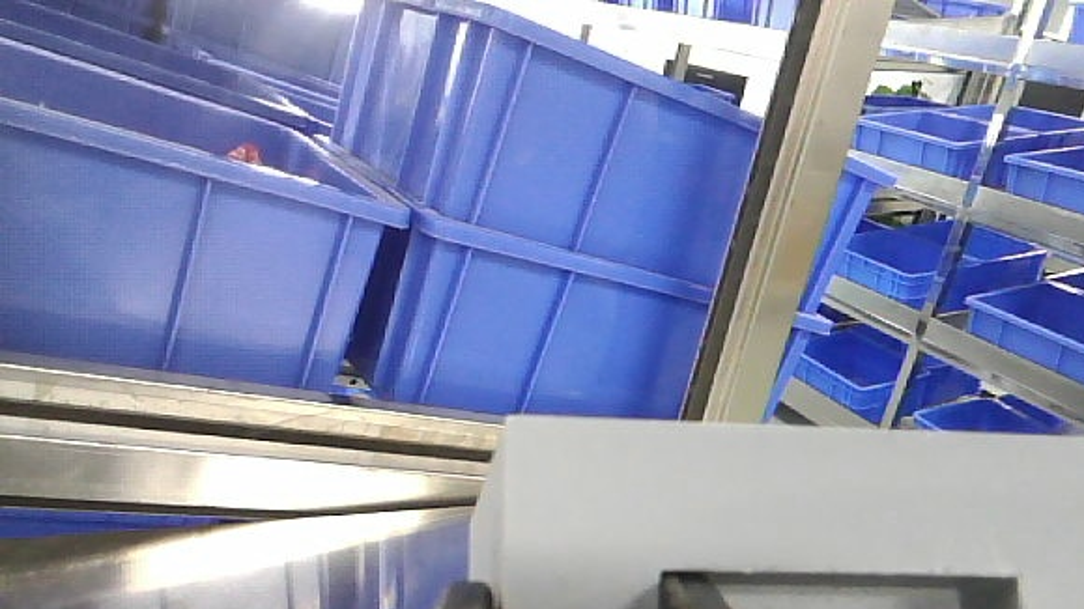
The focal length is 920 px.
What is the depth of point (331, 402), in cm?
69.7
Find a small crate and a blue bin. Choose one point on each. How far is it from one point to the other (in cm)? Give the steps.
Small crate: pixel (1053, 340), depth: about 254.0 cm
Blue bin: pixel (499, 122), depth: about 72.2 cm
Offset across the image: about 135.3 cm
Depth offset = 254.0 - 72.2 = 181.8 cm
Total distance = sqrt(offset across the image^2 + depth offset^2) = sqrt(135.3^2 + 181.8^2) = 226.6 cm
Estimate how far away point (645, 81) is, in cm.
75.0
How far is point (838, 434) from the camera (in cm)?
13.0
